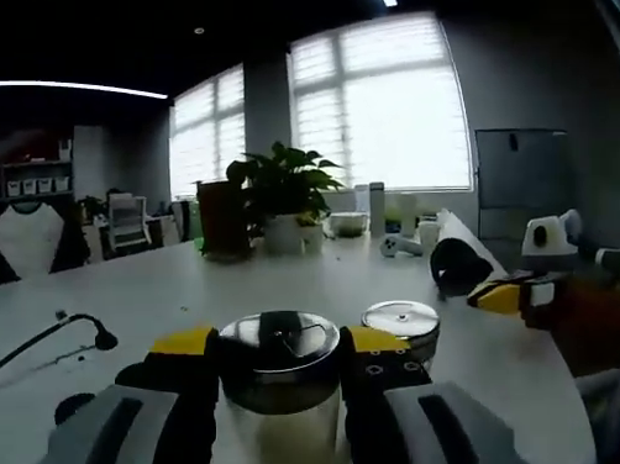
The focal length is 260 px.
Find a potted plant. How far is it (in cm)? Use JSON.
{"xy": [282, 185], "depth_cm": 83.6}
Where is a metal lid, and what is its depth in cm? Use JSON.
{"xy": [411, 321], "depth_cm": 13.9}
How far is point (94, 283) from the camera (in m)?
0.564
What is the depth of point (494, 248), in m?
1.475
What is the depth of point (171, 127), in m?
4.001
